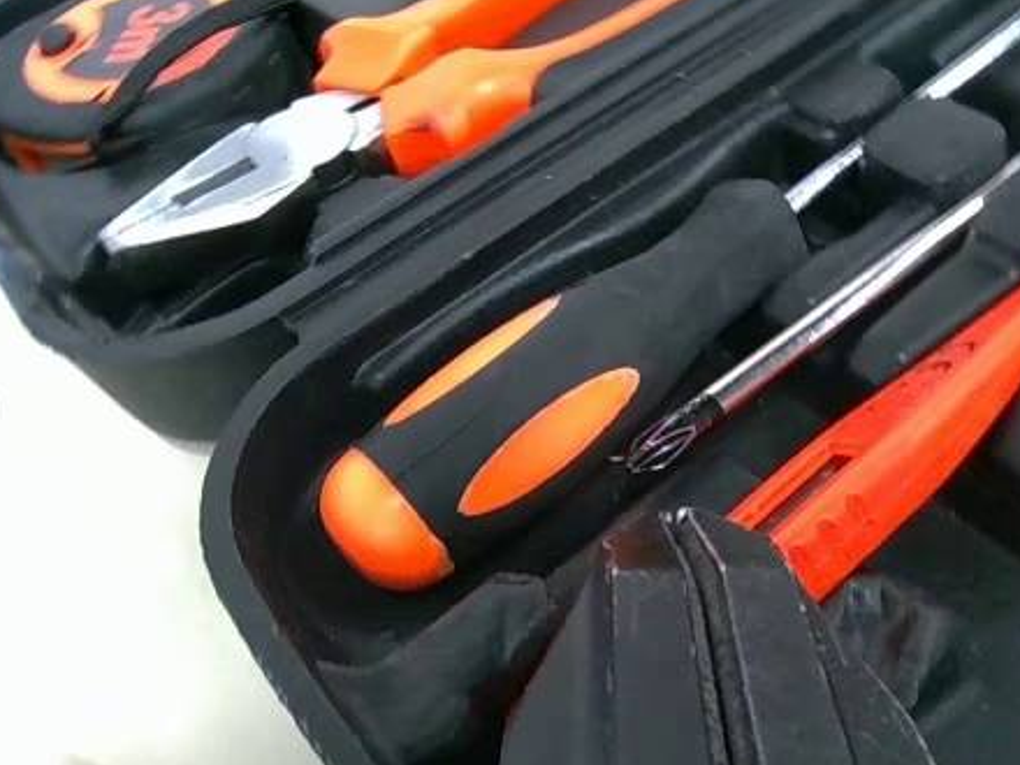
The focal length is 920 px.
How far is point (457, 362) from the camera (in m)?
0.126
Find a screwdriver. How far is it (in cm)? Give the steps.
Position in the image: (548, 395)
Edges: (563, 295), (650, 409)
Apparent size = sqrt((650 - 563)**2 + (409 - 295)**2) = 143 px
Physical size ~ 2.0 cm
Depth = focal length * physical size / apparent size = 920 * 2.0 / 143 = 12.9 cm
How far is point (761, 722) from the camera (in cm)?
6.2
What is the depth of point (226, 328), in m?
0.133
